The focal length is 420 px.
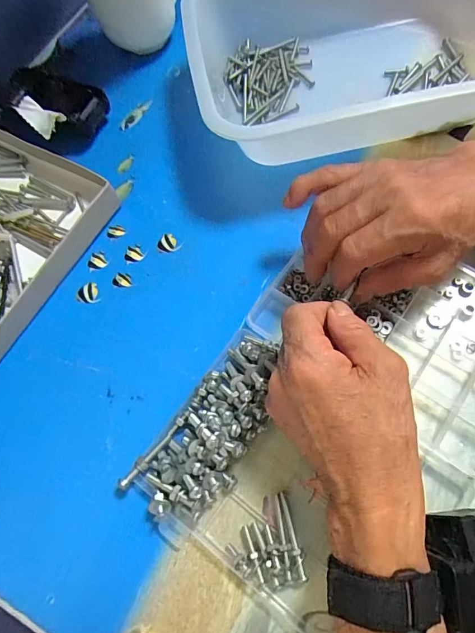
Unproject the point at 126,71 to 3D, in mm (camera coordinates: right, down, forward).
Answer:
(-121, -270, 469)

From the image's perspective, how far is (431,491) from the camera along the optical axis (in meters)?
0.268

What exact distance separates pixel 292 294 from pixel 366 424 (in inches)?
5.43

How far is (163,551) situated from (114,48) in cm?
48.3

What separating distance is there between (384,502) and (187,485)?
0.411 feet

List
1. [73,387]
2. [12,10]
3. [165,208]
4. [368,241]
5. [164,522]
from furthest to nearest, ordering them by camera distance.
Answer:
[12,10] → [165,208] → [73,387] → [164,522] → [368,241]

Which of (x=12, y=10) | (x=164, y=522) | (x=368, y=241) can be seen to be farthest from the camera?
(x=12, y=10)

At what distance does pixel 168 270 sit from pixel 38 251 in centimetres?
11.6

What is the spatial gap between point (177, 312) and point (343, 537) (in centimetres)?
20.0

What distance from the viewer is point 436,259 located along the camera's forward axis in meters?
0.267

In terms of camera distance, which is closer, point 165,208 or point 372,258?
point 372,258

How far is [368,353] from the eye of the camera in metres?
0.232

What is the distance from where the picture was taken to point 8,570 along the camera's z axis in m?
0.296

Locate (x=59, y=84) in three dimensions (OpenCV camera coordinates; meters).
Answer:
(-0.173, -0.228, 0.422)

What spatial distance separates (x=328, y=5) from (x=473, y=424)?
0.453 m

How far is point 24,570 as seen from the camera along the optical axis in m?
0.296

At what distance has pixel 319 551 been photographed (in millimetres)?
267

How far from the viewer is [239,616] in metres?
0.266

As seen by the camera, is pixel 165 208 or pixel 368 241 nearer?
pixel 368 241

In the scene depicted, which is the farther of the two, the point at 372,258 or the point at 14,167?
the point at 14,167

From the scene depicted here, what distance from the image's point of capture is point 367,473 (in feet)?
0.711

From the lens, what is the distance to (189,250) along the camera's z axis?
0.369 m

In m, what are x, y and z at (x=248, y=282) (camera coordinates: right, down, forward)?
(0.010, -0.028, 0.349)
